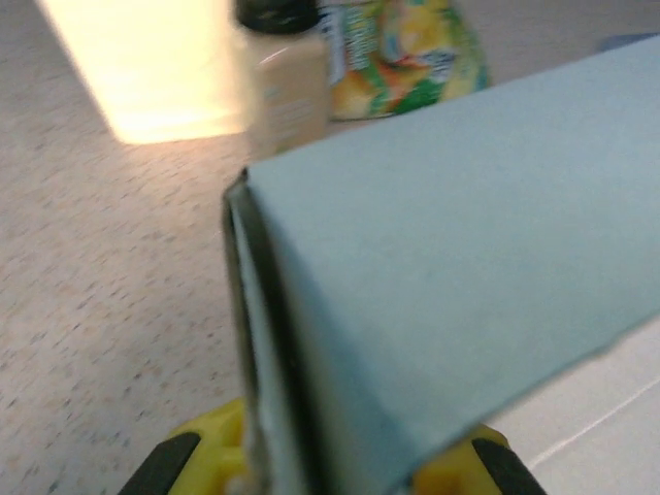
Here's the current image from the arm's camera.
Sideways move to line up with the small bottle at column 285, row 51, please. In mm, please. left by 25 millimeters
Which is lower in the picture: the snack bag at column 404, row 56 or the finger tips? the finger tips
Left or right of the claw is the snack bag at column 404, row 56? right
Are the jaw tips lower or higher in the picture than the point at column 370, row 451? higher
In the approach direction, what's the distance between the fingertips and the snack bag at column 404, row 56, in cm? 25.0 centimeters
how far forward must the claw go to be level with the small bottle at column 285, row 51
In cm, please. 14.2 centimeters
